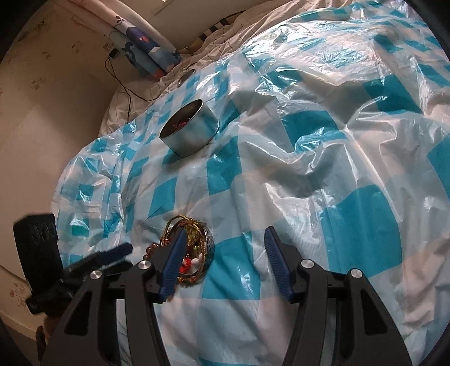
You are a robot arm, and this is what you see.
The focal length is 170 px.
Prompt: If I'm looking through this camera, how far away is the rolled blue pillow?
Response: around 62.5 centimeters

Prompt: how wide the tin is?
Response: around 9.2 centimeters

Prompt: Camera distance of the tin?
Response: around 24.8 centimeters

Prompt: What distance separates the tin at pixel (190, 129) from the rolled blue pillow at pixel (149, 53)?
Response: around 79.4 centimeters

